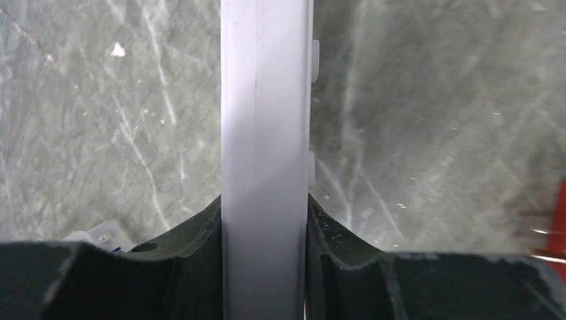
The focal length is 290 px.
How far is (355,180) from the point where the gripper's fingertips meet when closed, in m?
0.072

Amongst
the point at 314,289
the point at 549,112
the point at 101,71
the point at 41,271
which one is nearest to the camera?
the point at 41,271

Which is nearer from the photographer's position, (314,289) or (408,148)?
(314,289)

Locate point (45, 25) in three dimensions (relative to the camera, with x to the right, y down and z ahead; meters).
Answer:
(-0.188, -0.109, 0.227)

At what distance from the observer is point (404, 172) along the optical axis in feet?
0.609

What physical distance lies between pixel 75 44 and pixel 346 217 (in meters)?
0.248

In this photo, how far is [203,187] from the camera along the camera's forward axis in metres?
0.227

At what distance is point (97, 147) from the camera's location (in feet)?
0.801

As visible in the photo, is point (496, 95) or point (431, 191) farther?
point (431, 191)

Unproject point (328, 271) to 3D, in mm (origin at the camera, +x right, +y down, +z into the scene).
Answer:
(10, 23, 61)

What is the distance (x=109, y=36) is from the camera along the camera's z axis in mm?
215

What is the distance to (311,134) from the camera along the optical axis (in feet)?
0.648

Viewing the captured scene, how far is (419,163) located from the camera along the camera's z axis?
7.17 inches

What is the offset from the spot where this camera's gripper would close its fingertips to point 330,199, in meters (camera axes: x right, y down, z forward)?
(0.040, 0.009, 0.053)

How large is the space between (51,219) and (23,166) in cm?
5.7

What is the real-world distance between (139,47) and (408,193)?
0.714 feet

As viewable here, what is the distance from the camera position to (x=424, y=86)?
0.171m

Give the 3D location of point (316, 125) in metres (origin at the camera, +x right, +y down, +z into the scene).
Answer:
(0.023, -0.025, 0.193)

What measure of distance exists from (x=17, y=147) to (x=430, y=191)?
355 millimetres

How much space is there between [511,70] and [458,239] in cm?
10.7

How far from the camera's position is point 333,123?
0.190 meters

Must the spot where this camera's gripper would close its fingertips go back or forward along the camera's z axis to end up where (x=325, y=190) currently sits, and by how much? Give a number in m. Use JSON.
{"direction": "forward", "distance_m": 0.053}

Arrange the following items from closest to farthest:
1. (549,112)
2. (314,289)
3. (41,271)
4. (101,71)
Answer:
(41,271), (314,289), (549,112), (101,71)

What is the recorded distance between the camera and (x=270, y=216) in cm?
10.2

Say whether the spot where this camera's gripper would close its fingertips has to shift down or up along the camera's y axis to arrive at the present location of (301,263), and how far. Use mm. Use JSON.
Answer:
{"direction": "down", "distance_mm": 20}

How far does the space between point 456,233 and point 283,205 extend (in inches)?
5.70

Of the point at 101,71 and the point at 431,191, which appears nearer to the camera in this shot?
the point at 431,191
